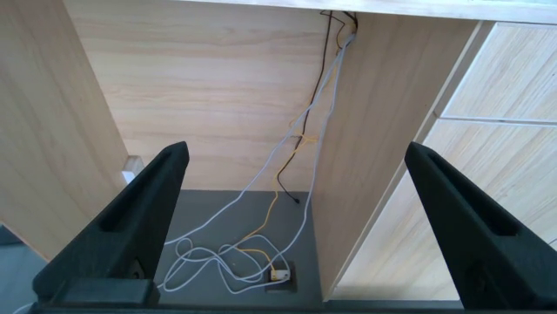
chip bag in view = no
depth to the wood back panel near 209,88 (cm) = 89.1
the surface at 339,138 distance from lens (cm) = 84.2
dark floor pixel = 252,218
